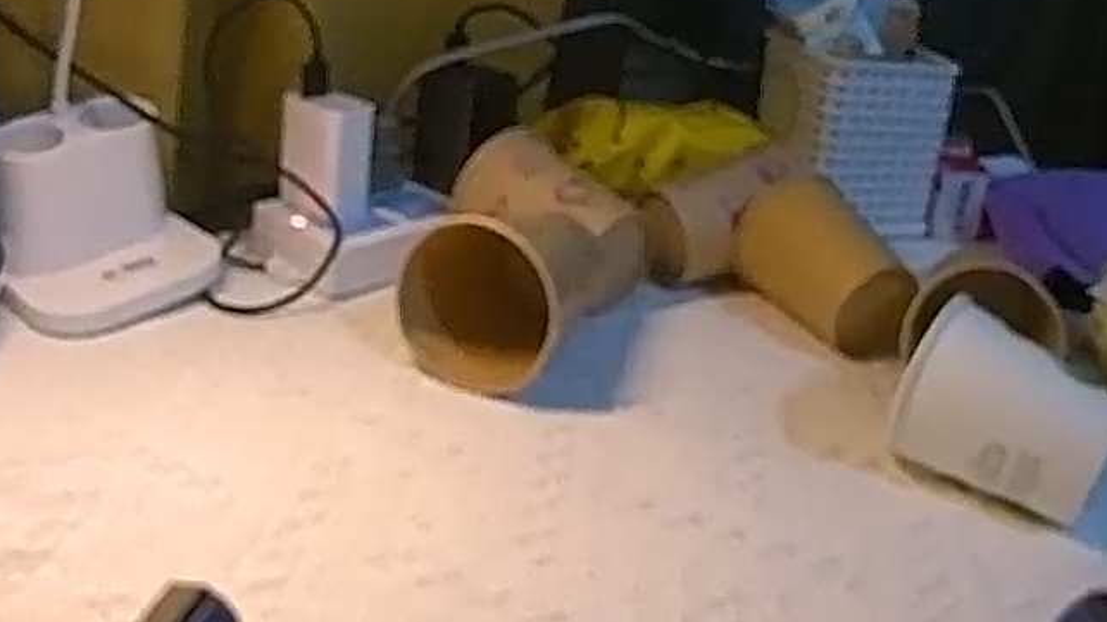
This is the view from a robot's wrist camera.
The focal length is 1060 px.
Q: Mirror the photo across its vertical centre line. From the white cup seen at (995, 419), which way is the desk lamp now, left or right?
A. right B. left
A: A
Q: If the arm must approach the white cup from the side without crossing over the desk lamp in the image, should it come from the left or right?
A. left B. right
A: B
